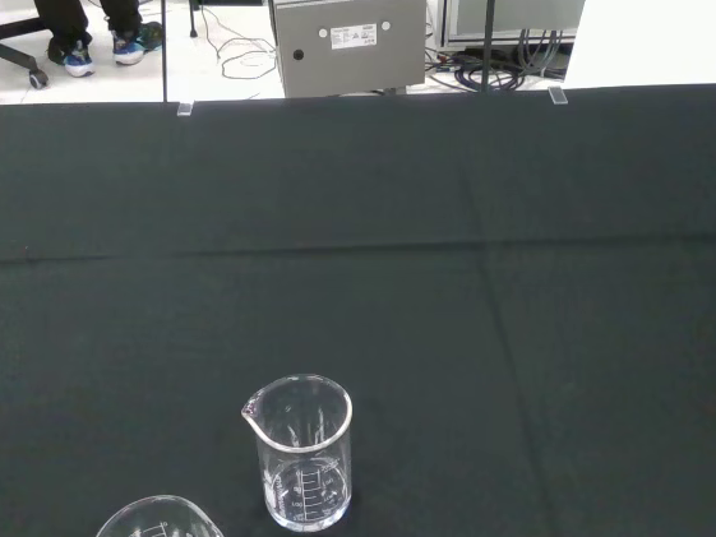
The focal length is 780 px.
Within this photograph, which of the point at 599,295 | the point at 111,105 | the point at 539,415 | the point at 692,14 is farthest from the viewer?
the point at 692,14

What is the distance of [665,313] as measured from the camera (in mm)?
730

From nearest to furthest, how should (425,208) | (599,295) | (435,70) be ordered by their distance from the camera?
(599,295)
(425,208)
(435,70)

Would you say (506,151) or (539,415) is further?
(506,151)

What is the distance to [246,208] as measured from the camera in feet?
2.832

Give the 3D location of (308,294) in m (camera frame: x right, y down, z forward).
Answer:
(-0.048, 0.025, 0.752)

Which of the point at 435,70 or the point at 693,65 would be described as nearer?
the point at 693,65

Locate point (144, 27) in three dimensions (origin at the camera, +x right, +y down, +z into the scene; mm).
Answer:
(-786, -892, 2914)

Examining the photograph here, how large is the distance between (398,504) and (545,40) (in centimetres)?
236.2

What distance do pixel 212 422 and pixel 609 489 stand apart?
0.311m

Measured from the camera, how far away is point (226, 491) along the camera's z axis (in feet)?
1.903

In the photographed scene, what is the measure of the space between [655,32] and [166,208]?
1.222m

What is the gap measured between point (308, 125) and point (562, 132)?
321 mm

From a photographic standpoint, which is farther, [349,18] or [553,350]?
[349,18]

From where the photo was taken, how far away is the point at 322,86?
2.433 m

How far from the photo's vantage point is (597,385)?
2.166ft

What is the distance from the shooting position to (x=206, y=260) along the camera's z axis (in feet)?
2.601

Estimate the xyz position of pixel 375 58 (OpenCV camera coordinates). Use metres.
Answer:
(0.054, -0.640, 2.385)

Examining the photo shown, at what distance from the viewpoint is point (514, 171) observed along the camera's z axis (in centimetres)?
91.8

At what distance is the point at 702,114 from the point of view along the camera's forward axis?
1.021 meters

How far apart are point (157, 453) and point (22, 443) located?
10.9 cm

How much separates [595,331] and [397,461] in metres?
0.235

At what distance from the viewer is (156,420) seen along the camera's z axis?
63.3cm
